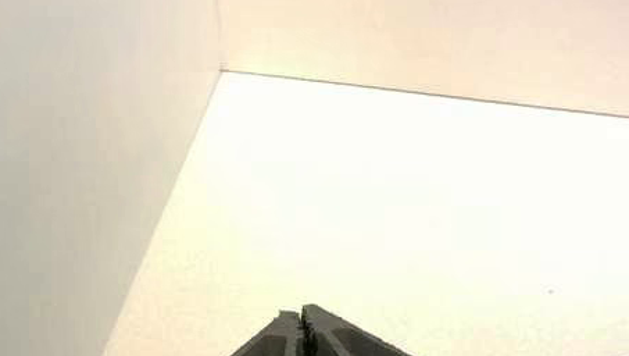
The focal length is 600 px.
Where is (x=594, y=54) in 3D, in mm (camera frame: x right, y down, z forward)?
(254, -111, 584)

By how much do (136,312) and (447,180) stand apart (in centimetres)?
30.0

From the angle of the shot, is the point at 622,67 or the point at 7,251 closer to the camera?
the point at 7,251

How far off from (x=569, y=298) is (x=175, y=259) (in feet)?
1.053

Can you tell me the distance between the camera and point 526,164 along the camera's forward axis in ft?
1.898

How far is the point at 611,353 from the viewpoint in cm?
45.0

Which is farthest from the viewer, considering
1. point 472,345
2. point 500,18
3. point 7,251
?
point 500,18

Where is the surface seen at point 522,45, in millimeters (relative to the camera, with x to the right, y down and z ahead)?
(192, -122, 593)

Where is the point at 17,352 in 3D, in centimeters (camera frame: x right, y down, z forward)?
(-17.4, 10.2, 33.0)

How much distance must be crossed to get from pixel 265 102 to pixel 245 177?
106 millimetres

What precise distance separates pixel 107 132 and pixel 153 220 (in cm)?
12.4

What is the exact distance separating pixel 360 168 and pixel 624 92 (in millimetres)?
261

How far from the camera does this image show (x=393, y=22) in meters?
0.603

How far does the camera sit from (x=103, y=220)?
0.424m

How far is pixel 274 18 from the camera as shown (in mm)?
627

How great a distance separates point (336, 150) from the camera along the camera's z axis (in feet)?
1.942

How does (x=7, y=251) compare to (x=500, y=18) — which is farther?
(x=500, y=18)

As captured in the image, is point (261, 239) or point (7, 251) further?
point (261, 239)

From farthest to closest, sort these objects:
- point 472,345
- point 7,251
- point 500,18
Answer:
point 500,18, point 472,345, point 7,251

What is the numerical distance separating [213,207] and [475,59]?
0.292 m

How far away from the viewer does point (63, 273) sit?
37.5 cm

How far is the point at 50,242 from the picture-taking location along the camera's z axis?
357mm

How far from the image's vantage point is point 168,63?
0.518 meters
